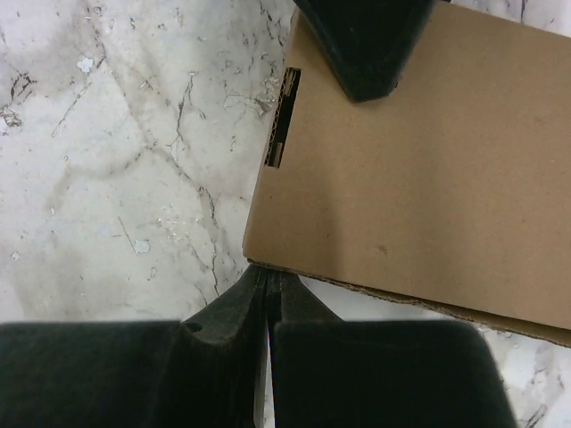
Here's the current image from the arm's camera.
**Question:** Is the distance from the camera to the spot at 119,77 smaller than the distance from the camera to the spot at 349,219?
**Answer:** No.

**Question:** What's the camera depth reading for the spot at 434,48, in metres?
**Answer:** 0.107 metres.

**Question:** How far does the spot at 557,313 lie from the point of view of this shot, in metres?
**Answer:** 0.116 metres.

